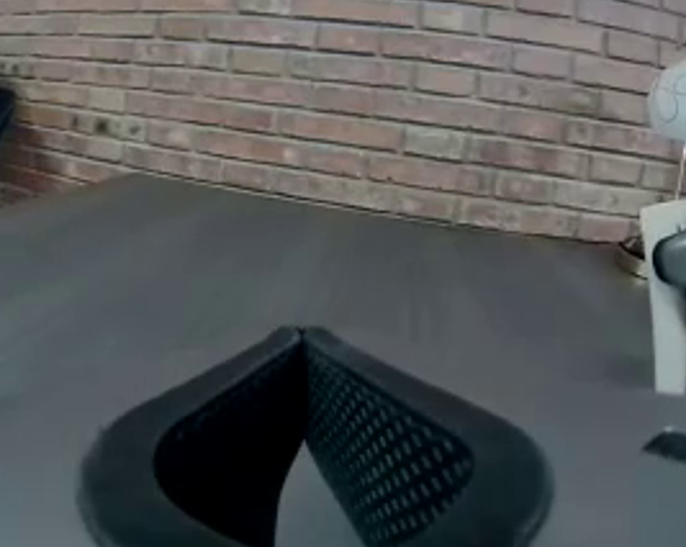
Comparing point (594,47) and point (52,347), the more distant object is point (594,47).
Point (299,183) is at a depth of 74cm.
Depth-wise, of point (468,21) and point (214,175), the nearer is point (468,21).
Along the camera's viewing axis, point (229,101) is 69cm out.
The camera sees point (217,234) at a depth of 54cm.
